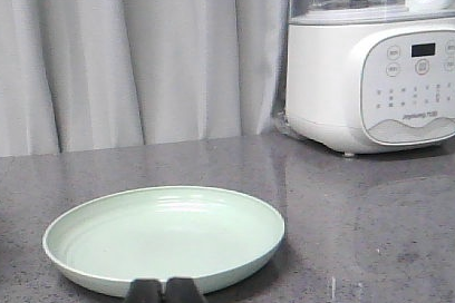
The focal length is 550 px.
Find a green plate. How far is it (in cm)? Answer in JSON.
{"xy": [212, 236], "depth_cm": 49.1}
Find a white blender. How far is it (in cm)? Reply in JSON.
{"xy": [380, 80], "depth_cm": 65.3}
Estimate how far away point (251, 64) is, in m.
0.852
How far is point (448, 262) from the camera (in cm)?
43.7
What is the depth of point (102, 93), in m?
0.839
